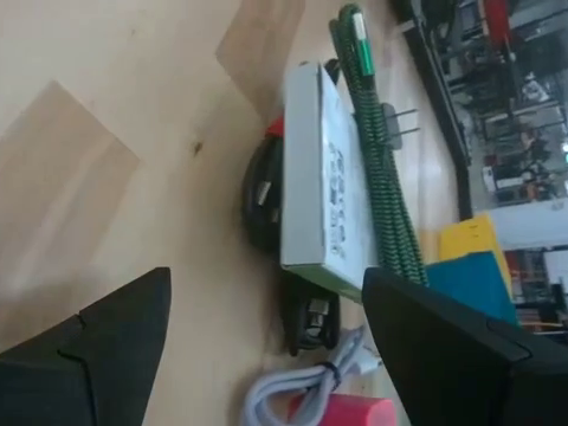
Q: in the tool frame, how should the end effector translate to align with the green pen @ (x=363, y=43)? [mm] Right 51 mm, then up 69 mm.
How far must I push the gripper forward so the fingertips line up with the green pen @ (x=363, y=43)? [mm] Around 100 mm.
